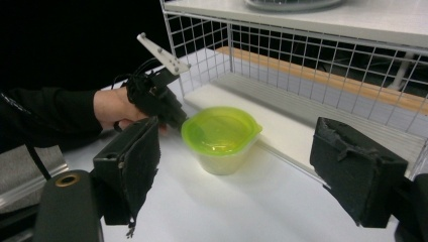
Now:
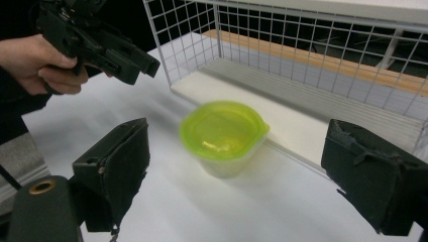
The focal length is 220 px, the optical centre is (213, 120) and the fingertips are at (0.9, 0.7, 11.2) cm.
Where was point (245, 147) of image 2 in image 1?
[238, 146]
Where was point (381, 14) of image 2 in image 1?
[382, 37]
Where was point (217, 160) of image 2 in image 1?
[212, 155]
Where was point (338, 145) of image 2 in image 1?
[324, 142]
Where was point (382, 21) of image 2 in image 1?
[383, 43]
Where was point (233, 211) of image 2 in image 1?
[228, 206]
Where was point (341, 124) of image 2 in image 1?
[328, 122]
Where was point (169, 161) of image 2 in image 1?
[174, 161]
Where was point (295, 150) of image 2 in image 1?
[287, 153]
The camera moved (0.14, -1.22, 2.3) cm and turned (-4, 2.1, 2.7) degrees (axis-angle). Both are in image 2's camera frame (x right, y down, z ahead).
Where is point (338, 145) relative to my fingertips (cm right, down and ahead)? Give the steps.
Same point in image 1: (324, 142)
Lens distortion: small
With the camera's turn undone = (324, 142) rotated by (4, -2.1, -2.7) degrees = (314, 121)
Disparity in x = 314 − 338 = -24 px
Pixels from centre = 314 − 213 = 101 px
Depth = (focal length × move right − pixels from centre × move ahead) / disparity = (220 × 0.14 − 101 × 2.3) / (-24) = (30.8 − 232.3) / (-24) = -201.5 / (-24) = 8.4 cm
Right of the camera = (x − centre x) × depth / focal length = (338 − 213) × 8.4 / 220 = 4.8 cm
Down from the camera = (y − centre y) × depth / focal length = (145 − 120) × 8.4 / 220 = 1.0 cm
From the fingertips = (right, down, depth) − fingertips = (4.8, 1.0, 8.4) − (0.9, 0.7, 11.2) = (3.9, 0.3, -2.8) cm
Between the fingers? maybe
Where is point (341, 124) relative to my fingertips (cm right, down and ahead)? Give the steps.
Same point in image 1: (328, 122)
Lens distortion: small
With the camera's turn undone = (328, 122) rotated by (4, -2.1, -2.7) degrees = (318, 102)
Disparity in x = 318 − 341 = -23 px
Pixels from centre = 318 − 213 = 105 px
Depth = (focal length × move right − pixels from centre × move ahead) / disparity = (220 × 0.14 − 105 × 2.3) / (-23) = (30.8 − 241.5) / (-23) = -210.7 / (-23) = 9.2 cm
Right of the camera = (x − centre x) × depth / focal length = (341 − 213) × 9.2 / 220 = 5.4 cm
Down from the camera = (y − centre y) × depth / focal length = (124 − 120) × 9.2 / 220 = 0.2 cm
From the fingertips = (right, down, depth) − fingertips = (5.4, 0.2, 9.2) − (0.9, 0.7, 11.2) = (4.5, -0.5, -2.0) cm
Between the fingers? maybe
